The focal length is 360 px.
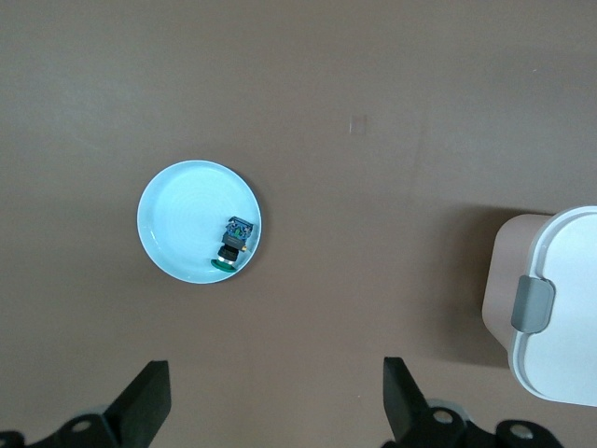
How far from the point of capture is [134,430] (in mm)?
118

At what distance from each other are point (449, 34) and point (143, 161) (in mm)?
477

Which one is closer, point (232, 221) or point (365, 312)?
point (232, 221)

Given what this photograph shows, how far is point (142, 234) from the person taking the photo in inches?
21.15

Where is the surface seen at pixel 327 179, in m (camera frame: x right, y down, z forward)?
(0.039, -0.072, 0.536)

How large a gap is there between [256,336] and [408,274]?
0.845 ft

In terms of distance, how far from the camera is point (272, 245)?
0.55 m

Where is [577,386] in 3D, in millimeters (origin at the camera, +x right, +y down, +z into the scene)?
(326, 187, 423)

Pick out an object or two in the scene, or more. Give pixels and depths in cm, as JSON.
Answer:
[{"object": "green switch", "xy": [234, 245], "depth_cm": 52.4}, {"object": "box", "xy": [560, 309], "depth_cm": 40.9}]

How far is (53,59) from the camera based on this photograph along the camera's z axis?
0.52 meters

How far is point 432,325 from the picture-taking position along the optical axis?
1.860 feet

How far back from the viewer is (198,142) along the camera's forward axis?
53.1 centimetres

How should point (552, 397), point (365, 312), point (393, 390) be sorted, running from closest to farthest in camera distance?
point (393, 390) < point (552, 397) < point (365, 312)

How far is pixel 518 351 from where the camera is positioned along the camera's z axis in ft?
1.39

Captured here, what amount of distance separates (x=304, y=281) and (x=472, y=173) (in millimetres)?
298

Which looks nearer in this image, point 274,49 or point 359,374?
point 274,49

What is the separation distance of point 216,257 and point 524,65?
1.721 ft

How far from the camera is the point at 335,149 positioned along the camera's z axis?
1.736ft
